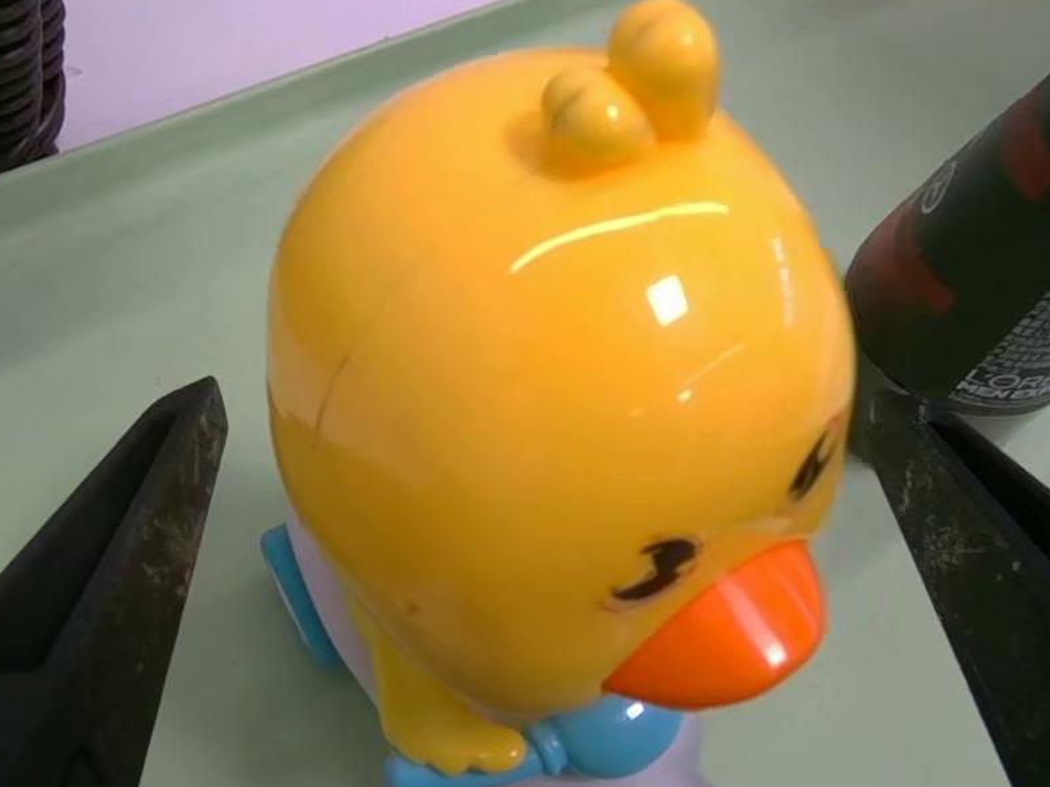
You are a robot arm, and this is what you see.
From this photo, how wide is the yellow toy duck?
4.7 centimetres

